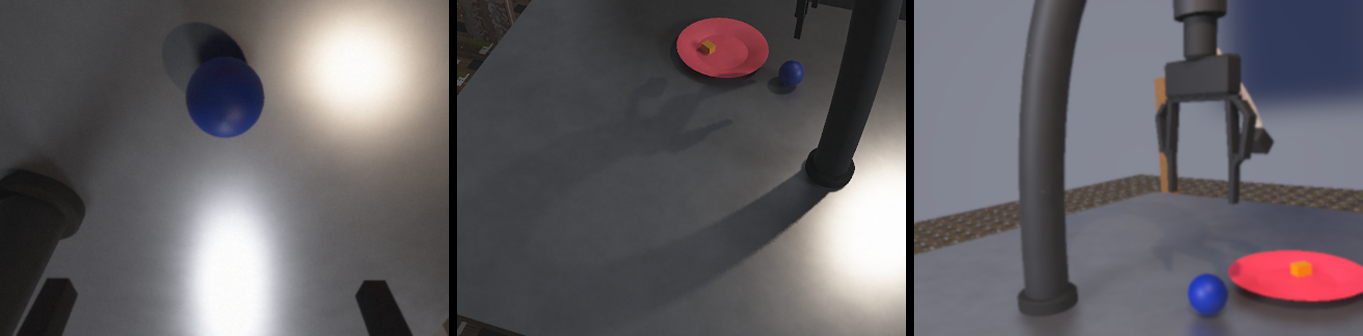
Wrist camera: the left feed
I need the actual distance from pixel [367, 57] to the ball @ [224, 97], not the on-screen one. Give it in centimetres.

11.3

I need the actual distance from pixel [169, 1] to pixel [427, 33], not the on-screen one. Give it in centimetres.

17.4

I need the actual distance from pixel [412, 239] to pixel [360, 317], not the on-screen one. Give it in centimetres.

22.0

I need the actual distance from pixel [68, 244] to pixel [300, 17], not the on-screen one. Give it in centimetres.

36.2

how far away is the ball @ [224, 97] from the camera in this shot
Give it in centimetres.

18.2

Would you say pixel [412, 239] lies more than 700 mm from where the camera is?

no

